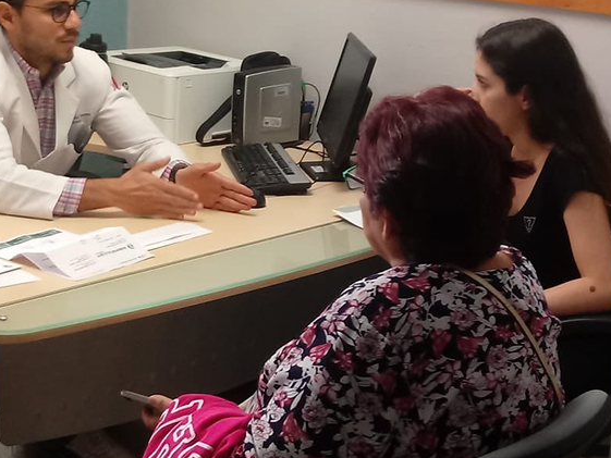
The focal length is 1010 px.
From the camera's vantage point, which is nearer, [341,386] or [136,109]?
[341,386]

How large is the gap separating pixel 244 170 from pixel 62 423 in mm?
864

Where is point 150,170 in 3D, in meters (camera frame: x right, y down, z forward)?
(-0.36, -0.14, 2.37)

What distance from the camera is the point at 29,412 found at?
2.15 m

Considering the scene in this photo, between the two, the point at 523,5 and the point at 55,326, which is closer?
the point at 55,326

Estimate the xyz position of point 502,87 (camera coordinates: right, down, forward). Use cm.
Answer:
(45, -32, 230)

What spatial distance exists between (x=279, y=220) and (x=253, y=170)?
1.19 feet

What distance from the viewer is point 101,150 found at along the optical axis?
295cm

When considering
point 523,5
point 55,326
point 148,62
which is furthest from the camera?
point 148,62

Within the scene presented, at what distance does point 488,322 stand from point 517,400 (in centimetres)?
11

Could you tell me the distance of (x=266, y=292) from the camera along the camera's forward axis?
2.70 metres

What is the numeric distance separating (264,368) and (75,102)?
1492 millimetres

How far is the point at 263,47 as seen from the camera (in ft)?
10.9

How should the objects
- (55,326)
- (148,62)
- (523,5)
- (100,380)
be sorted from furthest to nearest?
(148,62) > (523,5) > (100,380) > (55,326)

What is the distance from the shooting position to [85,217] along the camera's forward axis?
2321 millimetres

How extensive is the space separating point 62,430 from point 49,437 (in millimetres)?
32

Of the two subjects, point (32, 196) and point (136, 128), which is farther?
point (136, 128)

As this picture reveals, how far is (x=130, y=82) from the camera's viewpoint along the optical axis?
3126 millimetres

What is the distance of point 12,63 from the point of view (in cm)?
252

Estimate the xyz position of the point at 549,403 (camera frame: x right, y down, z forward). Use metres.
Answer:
(0.32, 0.23, 1.34)

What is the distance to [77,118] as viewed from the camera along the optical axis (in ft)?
8.93

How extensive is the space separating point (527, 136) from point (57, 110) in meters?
1.19

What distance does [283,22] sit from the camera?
3237mm
